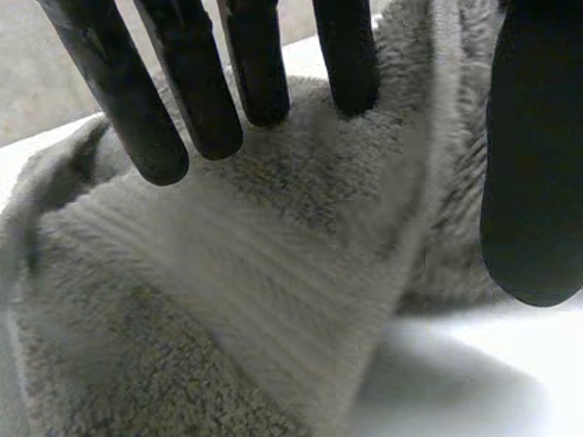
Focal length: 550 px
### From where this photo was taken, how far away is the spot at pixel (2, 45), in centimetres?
about 58 centimetres

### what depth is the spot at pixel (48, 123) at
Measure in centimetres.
about 62 centimetres

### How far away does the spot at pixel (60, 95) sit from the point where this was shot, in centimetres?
about 62 centimetres

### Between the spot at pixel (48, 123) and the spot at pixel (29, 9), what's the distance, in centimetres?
about 12 centimetres

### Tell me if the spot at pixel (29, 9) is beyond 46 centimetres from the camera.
yes

